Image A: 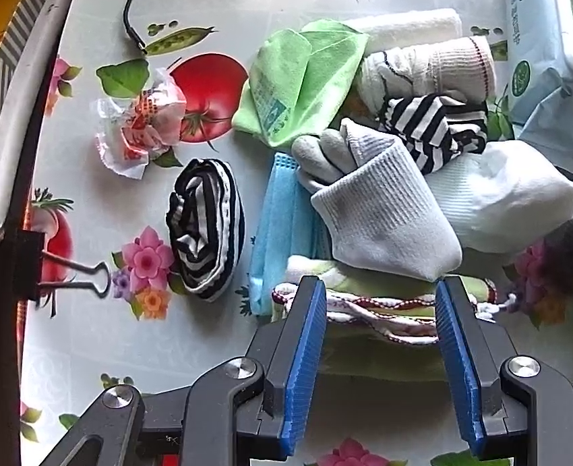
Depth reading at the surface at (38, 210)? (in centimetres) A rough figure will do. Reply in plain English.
28 cm from the camera.

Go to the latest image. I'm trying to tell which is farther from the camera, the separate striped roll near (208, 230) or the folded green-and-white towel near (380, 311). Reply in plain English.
The separate striped roll, I'd say.

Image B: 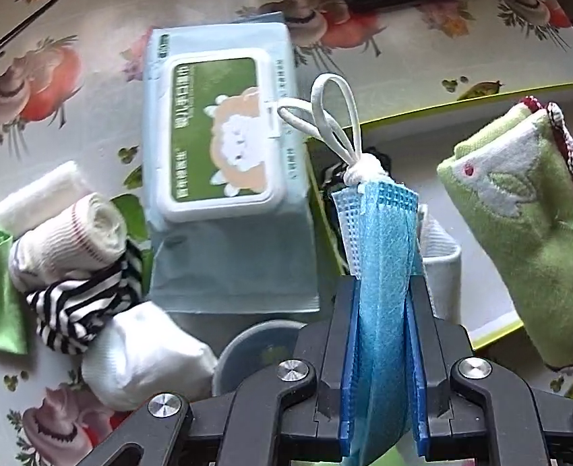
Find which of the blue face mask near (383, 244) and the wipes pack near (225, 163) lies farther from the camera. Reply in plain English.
The wipes pack, I'd say.

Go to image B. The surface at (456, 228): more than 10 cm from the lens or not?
Yes.

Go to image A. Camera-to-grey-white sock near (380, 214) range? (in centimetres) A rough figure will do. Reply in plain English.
The depth is 18 cm.

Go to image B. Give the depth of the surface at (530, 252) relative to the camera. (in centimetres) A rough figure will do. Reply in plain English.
Close to 13 cm.

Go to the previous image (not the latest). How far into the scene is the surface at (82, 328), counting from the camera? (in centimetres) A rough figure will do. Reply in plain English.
The surface at (82, 328) sits about 26 cm away.

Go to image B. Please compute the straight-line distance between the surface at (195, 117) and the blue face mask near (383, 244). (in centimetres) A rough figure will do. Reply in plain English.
Roughly 14 cm.

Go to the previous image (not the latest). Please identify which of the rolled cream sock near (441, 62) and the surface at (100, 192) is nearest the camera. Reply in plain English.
The rolled cream sock near (441, 62) sits closer.

